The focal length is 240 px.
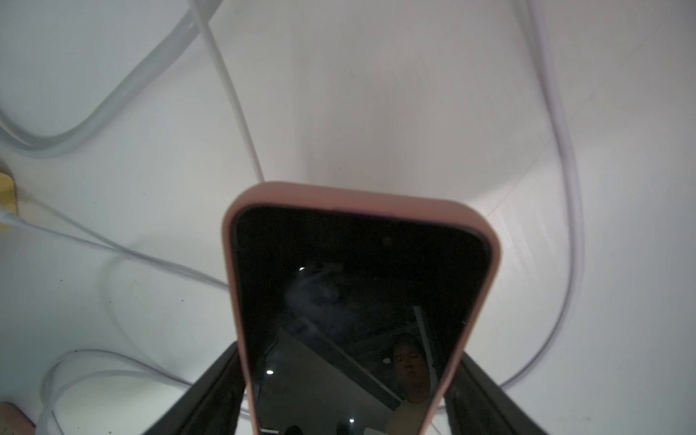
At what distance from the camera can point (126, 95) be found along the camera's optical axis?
0.140m

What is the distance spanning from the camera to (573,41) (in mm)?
102

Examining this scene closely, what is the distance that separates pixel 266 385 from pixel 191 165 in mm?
121

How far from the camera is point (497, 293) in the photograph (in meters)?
0.141

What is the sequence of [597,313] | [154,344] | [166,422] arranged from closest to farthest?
[166,422] < [597,313] < [154,344]

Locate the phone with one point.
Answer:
(353, 271)

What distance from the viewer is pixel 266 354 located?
0.090m

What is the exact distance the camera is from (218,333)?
0.187 meters

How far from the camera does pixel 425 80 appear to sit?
114mm

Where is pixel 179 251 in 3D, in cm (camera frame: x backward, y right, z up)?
(-16.9, -11.3, -2.4)

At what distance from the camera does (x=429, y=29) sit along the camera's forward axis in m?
0.108

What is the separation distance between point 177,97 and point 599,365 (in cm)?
28.6

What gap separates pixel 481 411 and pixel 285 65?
148 millimetres

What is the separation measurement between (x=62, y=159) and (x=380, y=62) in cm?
21.0

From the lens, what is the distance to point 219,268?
0.168m

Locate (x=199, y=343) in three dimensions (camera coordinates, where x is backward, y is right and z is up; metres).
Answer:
(-0.193, -0.114, -0.095)

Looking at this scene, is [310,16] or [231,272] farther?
[310,16]

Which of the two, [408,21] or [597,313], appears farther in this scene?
[597,313]
